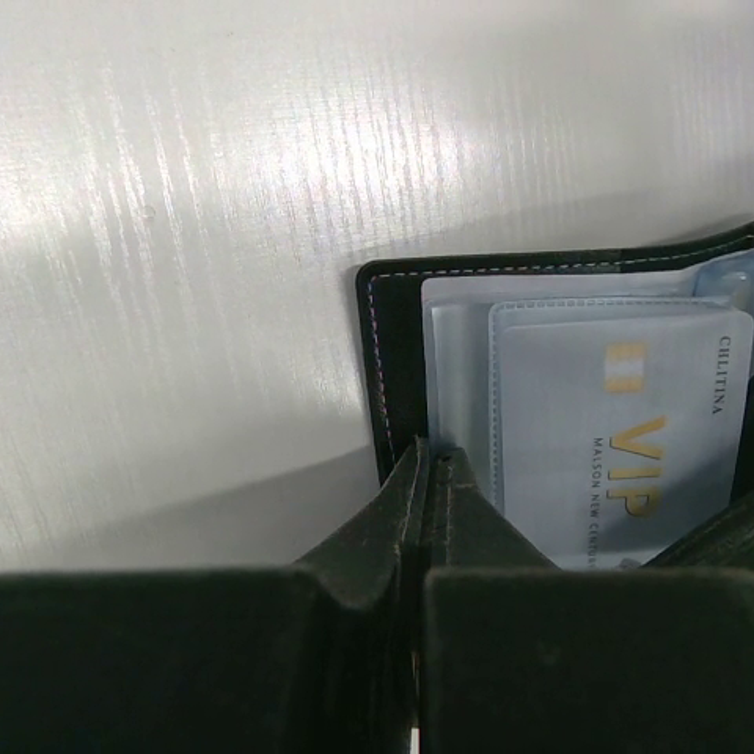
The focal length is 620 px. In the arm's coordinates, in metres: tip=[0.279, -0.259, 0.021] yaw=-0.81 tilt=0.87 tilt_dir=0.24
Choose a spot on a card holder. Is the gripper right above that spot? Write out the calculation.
Card holder: at (390, 283)
Where the gripper would land: (428, 455)
Offset right in the image ≈ -0.012 m
Offset up in the image ≈ 0.044 m
Image right, in the arm's axes = (cos(yaw), sin(yaw)) = (cos(-0.81), sin(-0.81)) = (0.689, -0.724)
Image up, in the arm's axes = (-sin(yaw), cos(yaw)) = (0.724, 0.689)
Move = offset right * image right + offset up * image up = -0.012 * (0.689, -0.724) + 0.044 * (0.724, 0.689) = (0.024, 0.039) m
Goal = tip + move = (0.279, -0.259) + (0.024, 0.039) = (0.303, -0.220) m
Length of the move = sqrt(0.024^2 + 0.039^2) = 0.046 m
Lined up (within 0.02 m)? 0.046 >= 0.02, so no
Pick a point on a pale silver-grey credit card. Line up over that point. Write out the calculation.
Pale silver-grey credit card: at (616, 393)
Where the gripper would land: (428, 455)
Offset right in the image ≈ 0.026 m
Offset up in the image ≈ 0.019 m
Image right, in the arm's axes = (cos(yaw), sin(yaw)) = (cos(-0.81), sin(-0.81)) = (0.689, -0.724)
Image up, in the arm's axes = (-sin(yaw), cos(yaw)) = (0.724, 0.689)
Move = offset right * image right + offset up * image up = 0.026 * (0.689, -0.724) + 0.019 * (0.724, 0.689) = (0.032, -0.006) m
Goal = tip + move = (0.279, -0.259) + (0.032, -0.006) = (0.311, -0.265) m
Length of the move = sqrt(0.032^2 + (-0.006)^2) = 0.033 m
Lined up to begin with (within 0.02 m)? 0.033 >= 0.02, so no
